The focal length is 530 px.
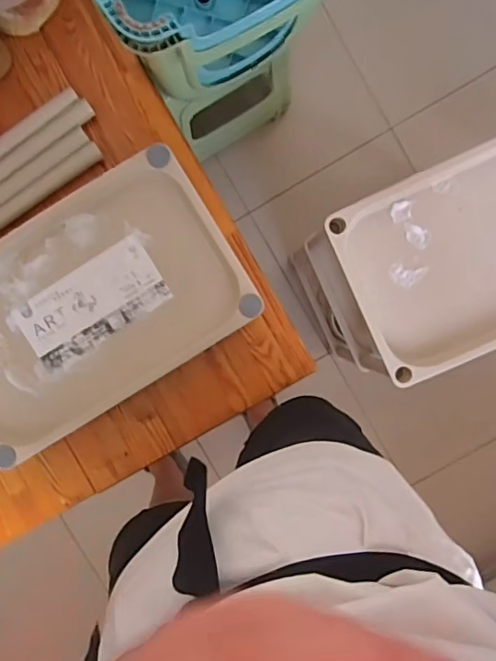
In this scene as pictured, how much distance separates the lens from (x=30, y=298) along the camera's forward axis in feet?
2.505

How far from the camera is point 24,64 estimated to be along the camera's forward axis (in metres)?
0.788

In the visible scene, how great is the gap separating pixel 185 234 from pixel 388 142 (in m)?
0.785

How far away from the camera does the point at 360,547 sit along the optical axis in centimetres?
38.3

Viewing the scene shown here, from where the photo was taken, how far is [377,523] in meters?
0.400

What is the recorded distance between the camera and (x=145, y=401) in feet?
2.603

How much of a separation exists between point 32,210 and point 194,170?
0.815 feet

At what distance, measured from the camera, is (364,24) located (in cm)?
141.4

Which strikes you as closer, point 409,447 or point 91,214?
point 91,214

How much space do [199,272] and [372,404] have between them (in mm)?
703

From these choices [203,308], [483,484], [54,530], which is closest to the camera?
[203,308]

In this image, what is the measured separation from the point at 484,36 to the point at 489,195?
80.7 cm

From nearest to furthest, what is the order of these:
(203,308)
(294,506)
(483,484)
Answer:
(294,506)
(203,308)
(483,484)

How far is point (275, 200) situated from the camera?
1.340 meters

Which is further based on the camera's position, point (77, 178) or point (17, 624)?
point (17, 624)

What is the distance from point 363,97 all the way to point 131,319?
88.4 centimetres

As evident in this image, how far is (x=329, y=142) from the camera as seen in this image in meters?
1.339

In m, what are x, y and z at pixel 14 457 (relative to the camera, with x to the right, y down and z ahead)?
(-0.334, 0.182, 0.737)

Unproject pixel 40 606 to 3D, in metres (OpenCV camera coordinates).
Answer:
(-0.499, 0.664, 1.235)

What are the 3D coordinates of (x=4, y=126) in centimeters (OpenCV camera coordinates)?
(-36.6, -30.5, 78.4)

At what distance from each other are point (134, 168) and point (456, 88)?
1062mm

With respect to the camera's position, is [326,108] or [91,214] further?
[326,108]

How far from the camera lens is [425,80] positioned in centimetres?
143.8
